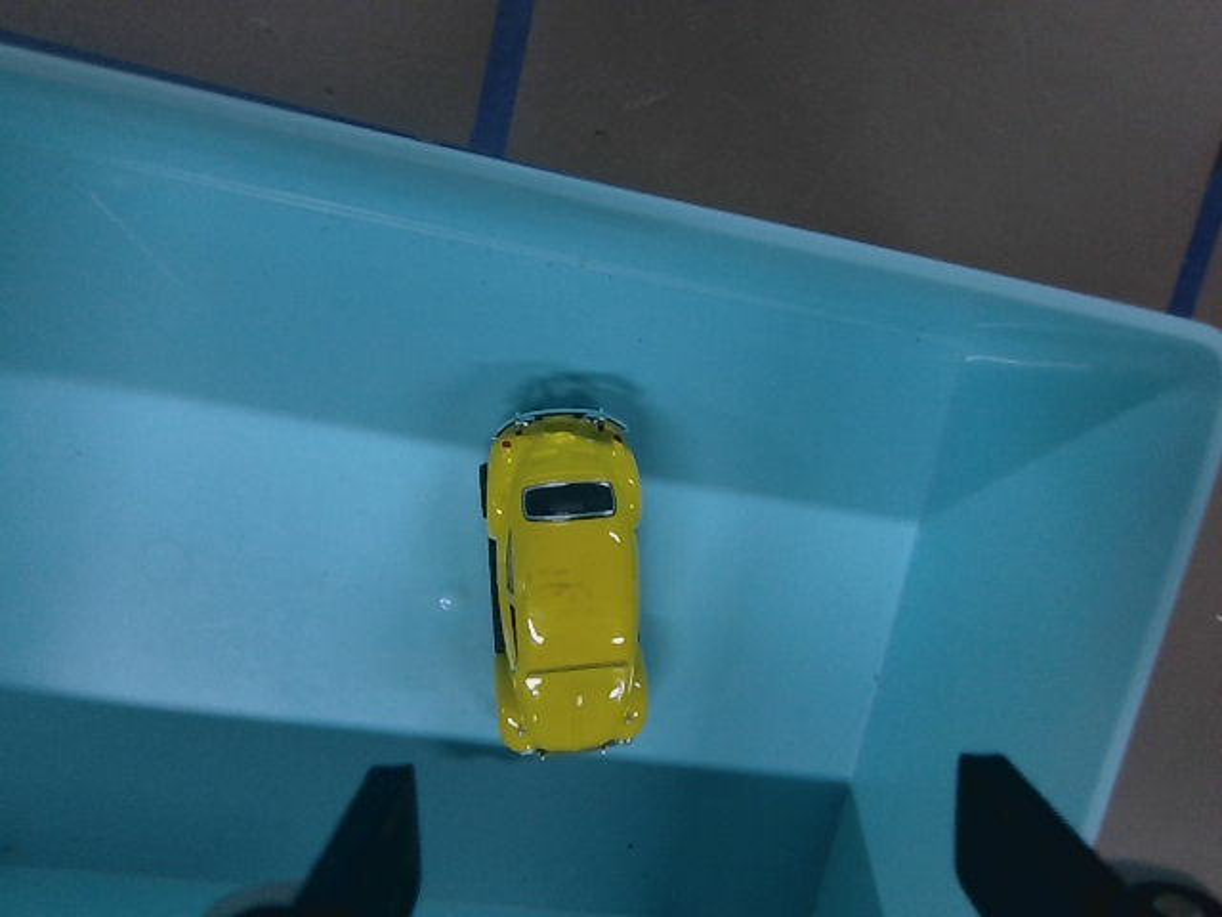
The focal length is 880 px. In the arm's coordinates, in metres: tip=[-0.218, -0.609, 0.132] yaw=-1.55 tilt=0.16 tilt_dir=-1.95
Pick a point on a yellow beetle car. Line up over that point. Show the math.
Yellow beetle car: pixel (558, 478)
Going straight down, the gripper lands at: (609, 617)
Gap right in the picture ≈ -0.013 m
Gap up in the picture ≈ 0.040 m
Picture right, in the arm's axes = (cos(yaw), sin(yaw)) = (cos(-1.55), sin(-1.55)) = (0.021, -1.000)
Picture up, in the arm's axes = (-sin(yaw), cos(yaw)) = (1.000, 0.021)
Move = gap right × picture right + gap up × picture up = -0.013 × (0.021, -1.000) + 0.040 × (1.000, 0.021) = (0.040, 0.014) m
Goal = tip + move = (-0.218, -0.609) + (0.040, 0.014) = (-0.178, -0.595) m
Distance to move = √(0.040² + 0.014²) = 0.042 m
Lined up already (within 0.02 m)? 0.042 ≥ 0.02, so no
